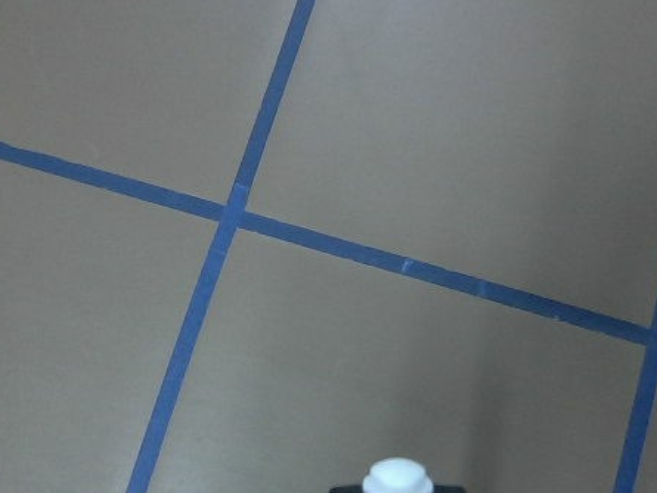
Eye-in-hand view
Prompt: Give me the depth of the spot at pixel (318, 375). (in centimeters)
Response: roughly 35.8 cm

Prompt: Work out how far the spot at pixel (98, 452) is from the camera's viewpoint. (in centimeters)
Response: roughly 35.2 cm

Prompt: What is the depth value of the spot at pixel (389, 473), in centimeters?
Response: roughly 13.8 cm

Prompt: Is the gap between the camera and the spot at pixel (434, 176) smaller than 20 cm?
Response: nope

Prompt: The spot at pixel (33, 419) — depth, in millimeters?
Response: roughly 356 mm

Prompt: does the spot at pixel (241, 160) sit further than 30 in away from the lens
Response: nope

